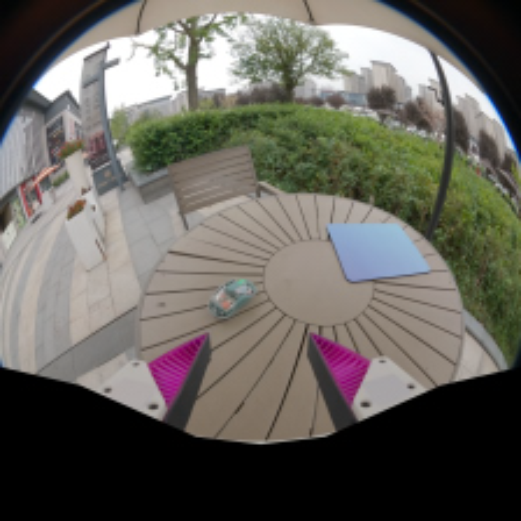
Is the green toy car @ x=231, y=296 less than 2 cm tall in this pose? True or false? false
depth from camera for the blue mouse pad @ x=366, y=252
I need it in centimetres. about 45.9 cm
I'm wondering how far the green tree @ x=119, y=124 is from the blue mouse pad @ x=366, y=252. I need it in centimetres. about 564.2 cm
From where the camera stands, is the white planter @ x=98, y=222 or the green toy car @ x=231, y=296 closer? the green toy car
